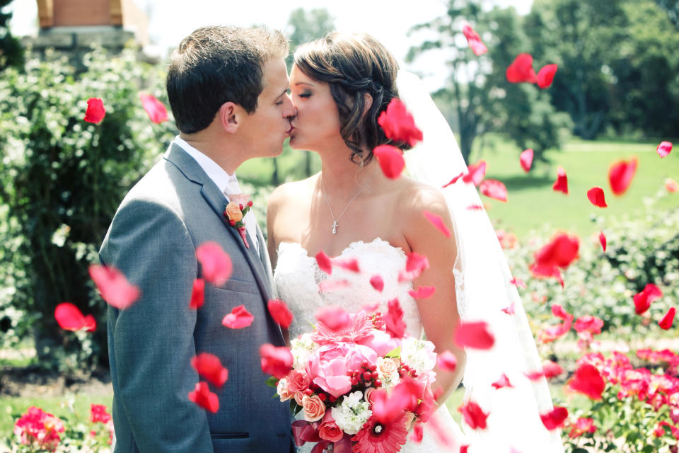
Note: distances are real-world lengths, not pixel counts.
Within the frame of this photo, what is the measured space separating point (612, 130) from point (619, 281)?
58596mm

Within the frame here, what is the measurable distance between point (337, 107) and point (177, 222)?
1142 millimetres

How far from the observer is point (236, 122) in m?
2.21

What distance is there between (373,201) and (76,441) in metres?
2.23

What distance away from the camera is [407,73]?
121 inches

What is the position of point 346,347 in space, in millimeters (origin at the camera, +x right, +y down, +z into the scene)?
(24, 395, 1938)

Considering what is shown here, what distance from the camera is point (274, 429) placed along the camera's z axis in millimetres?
2176

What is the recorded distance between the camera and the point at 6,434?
14.3ft

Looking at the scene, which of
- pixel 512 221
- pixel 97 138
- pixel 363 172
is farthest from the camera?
pixel 512 221

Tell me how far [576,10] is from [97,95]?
66.3 metres

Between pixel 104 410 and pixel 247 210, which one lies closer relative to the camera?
pixel 247 210

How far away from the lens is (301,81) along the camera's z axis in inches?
110

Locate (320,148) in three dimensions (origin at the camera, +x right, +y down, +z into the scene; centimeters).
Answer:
(-10, -38, 290)

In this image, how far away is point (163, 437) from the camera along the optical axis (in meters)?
1.81

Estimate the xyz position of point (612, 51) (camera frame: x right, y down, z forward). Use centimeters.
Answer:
(2668, -1713, 5819)

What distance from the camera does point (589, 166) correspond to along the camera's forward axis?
3591cm

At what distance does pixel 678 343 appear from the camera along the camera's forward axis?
260 inches

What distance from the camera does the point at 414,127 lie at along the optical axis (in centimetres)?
198

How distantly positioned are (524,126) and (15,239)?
32.0 metres

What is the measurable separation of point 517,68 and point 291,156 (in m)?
10.1

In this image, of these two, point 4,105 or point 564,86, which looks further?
point 564,86

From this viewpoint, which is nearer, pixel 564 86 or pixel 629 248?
pixel 629 248

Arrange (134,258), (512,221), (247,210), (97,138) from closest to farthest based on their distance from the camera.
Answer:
(134,258) → (247,210) → (97,138) → (512,221)
